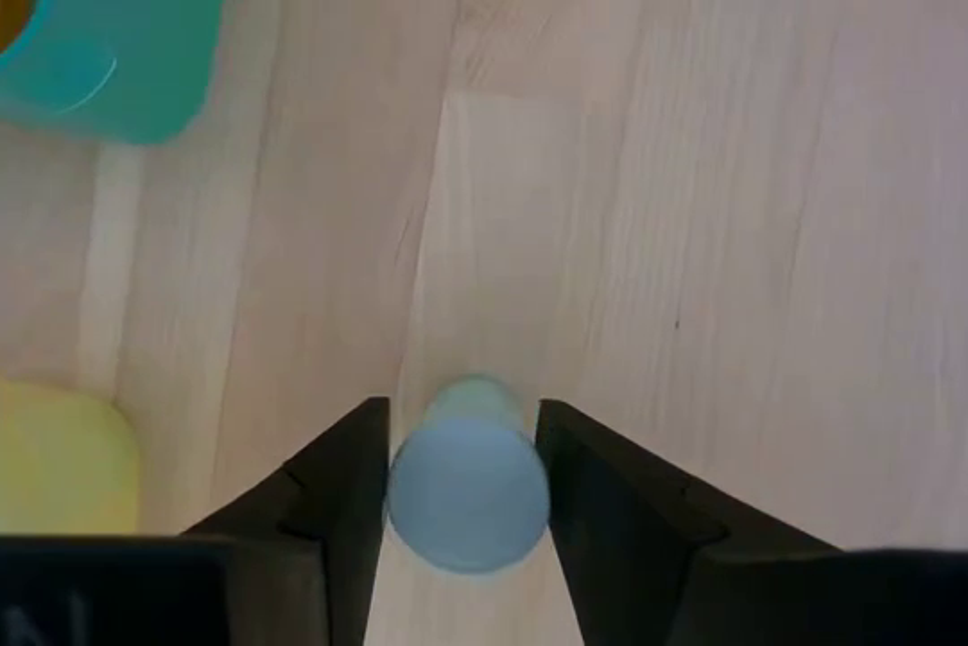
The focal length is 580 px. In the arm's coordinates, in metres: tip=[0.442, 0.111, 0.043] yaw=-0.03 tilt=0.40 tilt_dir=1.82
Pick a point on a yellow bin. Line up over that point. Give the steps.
Yellow bin: at (11, 454)
Where the gripper would land: (467, 429)
Error right in the picture ≈ -0.091 m
Error up in the picture ≈ -0.006 m
Picture right, in the arm's axes = (cos(yaw), sin(yaw)) = (cos(-0.03), sin(-0.03)) = (1.000, -0.030)
Picture up, in the arm's axes = (-sin(yaw), cos(yaw)) = (0.030, 1.000)
Move = error right · picture right + error up · picture up = -0.091 · (1.000, -0.030) + (-0.006) · (0.030, 1.000) = (-0.091, -0.003) m
Target = tip + move = (0.442, 0.111) + (-0.091, -0.003) = (0.351, 0.108) m
Length of the move = √((-0.091)² + (-0.003)²) = 0.091 m
Lined up already (within 0.02 m)? 0.091 ≥ 0.02, so no
